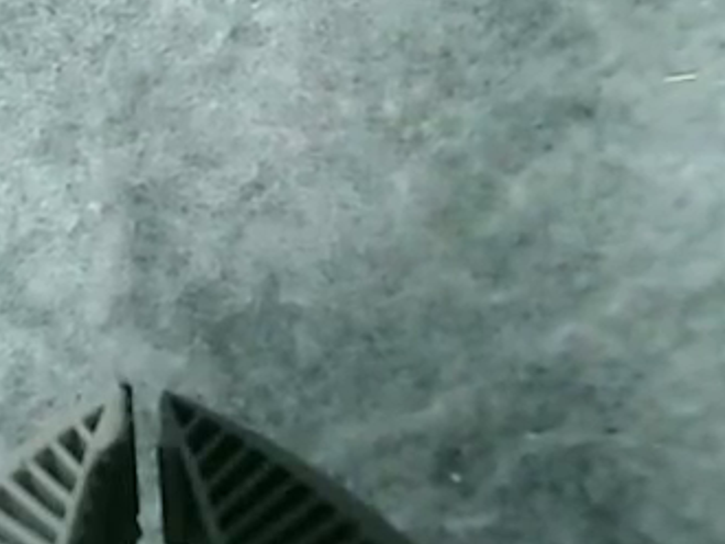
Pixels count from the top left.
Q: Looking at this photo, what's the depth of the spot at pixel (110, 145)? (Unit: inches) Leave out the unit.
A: 6.1
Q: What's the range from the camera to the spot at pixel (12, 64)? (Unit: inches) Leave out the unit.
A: 6.3
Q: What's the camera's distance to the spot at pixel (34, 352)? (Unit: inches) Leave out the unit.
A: 5.9
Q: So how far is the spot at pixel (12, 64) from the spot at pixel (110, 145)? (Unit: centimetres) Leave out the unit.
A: 2.4
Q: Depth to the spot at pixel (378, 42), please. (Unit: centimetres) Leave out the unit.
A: 15.4
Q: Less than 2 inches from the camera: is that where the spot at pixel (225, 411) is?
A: no
